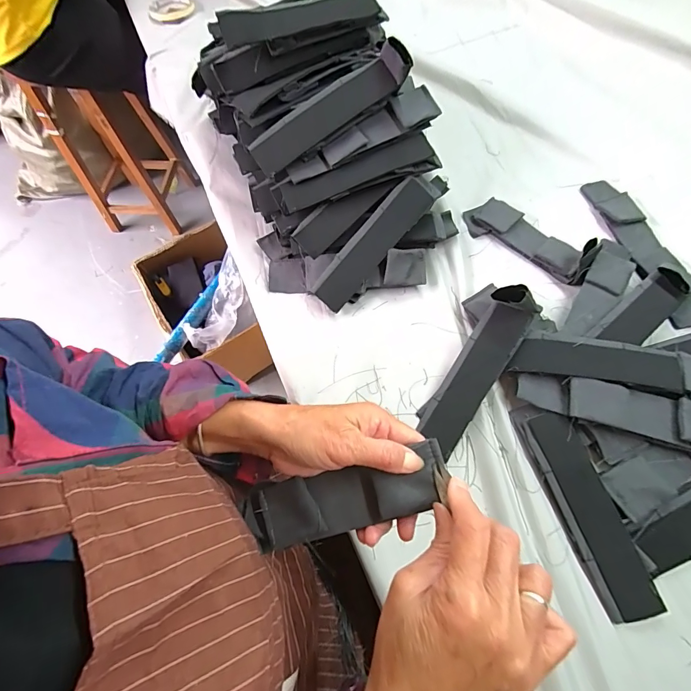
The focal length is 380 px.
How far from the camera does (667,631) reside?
0.334m

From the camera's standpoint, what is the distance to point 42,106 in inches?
43.50

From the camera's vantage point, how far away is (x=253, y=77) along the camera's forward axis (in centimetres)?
45.4

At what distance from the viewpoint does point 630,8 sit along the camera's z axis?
2.600 feet

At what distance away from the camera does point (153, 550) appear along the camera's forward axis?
18.5cm

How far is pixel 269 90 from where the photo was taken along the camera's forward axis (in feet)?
1.456

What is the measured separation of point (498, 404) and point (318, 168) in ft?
1.124

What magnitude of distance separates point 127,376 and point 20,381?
0.369ft

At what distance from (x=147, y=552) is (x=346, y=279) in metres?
0.350

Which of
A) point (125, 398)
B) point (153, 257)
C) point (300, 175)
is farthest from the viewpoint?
point (153, 257)

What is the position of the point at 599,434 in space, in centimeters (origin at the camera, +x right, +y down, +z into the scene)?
(26.1, 9.1, 39.3)

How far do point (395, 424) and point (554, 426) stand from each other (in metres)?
0.207

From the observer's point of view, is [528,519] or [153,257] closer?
[528,519]

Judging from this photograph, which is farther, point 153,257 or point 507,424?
point 153,257

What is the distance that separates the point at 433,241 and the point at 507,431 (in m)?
0.246

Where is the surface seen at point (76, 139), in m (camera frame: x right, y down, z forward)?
(-0.945, -0.728, 1.352)

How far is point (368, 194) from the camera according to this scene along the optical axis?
47.3 centimetres

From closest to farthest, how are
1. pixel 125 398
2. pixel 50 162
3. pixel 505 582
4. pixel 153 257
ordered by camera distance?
pixel 505 582 → pixel 125 398 → pixel 153 257 → pixel 50 162

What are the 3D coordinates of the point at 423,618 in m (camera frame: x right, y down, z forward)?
(0.042, 0.146, 0.206)

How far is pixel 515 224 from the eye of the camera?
0.511 m

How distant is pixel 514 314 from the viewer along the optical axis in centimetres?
42.3

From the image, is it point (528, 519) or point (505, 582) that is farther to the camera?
point (528, 519)

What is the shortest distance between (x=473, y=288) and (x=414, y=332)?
10.2cm
